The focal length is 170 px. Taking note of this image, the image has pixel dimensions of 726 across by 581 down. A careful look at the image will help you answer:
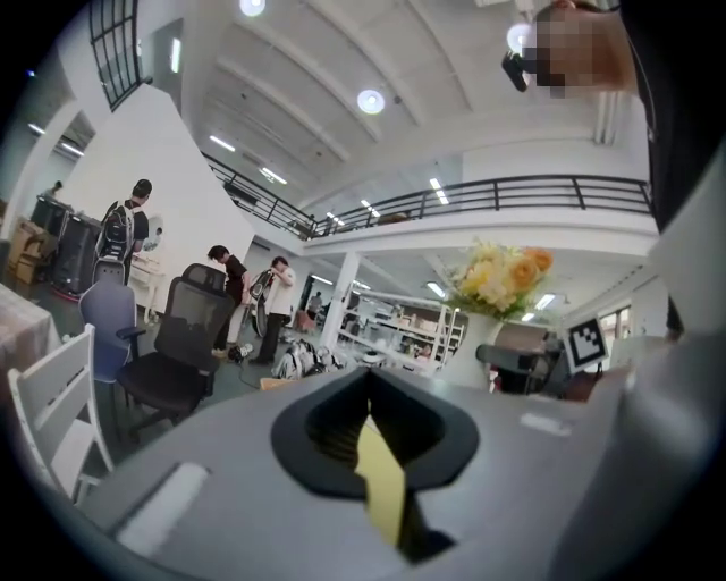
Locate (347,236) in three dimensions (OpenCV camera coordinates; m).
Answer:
(-0.390, -1.067, 3.672)

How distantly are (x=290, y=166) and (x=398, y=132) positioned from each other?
430.1cm

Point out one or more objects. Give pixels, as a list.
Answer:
- flower (499, 278)

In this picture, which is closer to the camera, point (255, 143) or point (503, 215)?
point (503, 215)

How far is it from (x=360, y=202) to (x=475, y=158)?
4.818m

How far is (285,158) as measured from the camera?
5.344 meters

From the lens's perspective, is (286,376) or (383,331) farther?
(383,331)

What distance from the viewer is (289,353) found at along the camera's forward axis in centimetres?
212.4

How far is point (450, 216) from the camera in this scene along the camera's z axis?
7.433 ft

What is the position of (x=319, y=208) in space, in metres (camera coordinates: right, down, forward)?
(-2.178, -3.635, 7.552)

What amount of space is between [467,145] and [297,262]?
6077 mm

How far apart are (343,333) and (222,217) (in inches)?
118.86

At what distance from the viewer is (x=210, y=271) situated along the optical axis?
1011 mm

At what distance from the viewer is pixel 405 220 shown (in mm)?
3259

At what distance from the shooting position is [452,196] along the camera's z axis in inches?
104.25

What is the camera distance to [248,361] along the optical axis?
7.036 feet

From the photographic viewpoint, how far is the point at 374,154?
452.6cm

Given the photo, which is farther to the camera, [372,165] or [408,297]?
[372,165]
